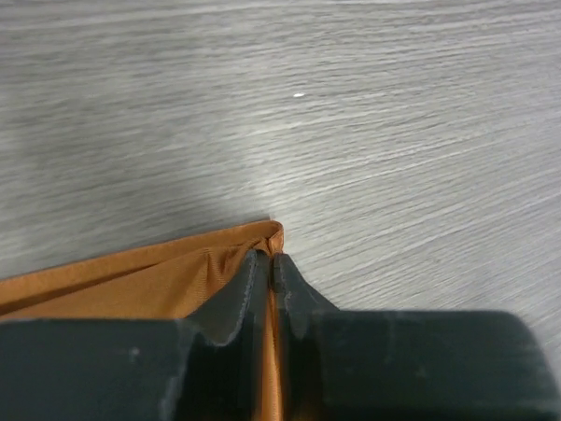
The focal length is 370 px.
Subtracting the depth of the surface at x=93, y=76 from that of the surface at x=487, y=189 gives ten centimetres.
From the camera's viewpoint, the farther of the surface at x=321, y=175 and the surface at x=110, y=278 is the surface at x=321, y=175.
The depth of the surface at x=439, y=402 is three centimetres.
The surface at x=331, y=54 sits fifteen centimetres from the camera.
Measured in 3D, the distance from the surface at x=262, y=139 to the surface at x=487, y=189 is fourteen centimetres.
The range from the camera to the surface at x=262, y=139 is fifteen centimetres.
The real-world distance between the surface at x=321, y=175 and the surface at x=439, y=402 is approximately fourteen centimetres.
